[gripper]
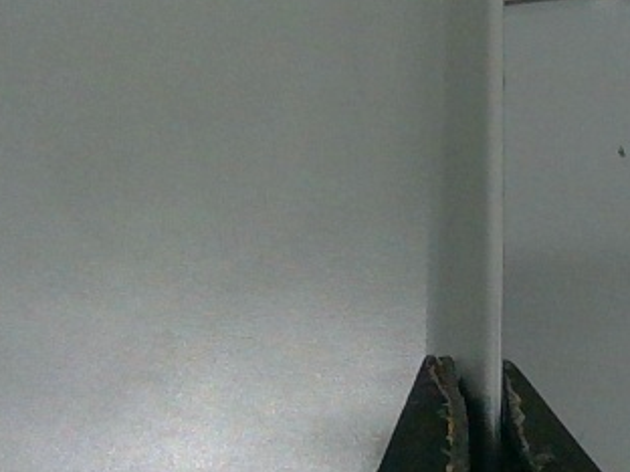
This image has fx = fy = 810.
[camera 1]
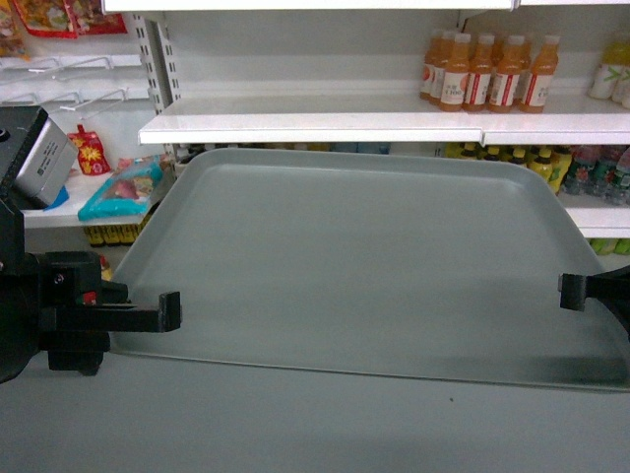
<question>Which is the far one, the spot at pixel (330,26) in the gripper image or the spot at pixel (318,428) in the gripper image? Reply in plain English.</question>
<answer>The spot at pixel (330,26) in the gripper image is further away.</answer>
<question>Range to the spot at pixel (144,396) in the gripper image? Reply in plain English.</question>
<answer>Somewhere near 109 mm.</answer>
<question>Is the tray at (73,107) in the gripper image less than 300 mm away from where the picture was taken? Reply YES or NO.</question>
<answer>YES</answer>
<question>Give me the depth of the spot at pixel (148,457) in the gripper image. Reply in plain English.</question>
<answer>Depth: 107 mm.</answer>
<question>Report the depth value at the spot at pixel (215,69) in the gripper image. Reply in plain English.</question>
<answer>About 128 mm.</answer>
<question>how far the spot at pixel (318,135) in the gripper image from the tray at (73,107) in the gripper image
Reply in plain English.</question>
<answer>roughly 38 mm</answer>
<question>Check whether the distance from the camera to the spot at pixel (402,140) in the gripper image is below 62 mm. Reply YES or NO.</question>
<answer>NO</answer>
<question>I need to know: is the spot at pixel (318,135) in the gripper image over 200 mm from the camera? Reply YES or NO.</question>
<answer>NO</answer>
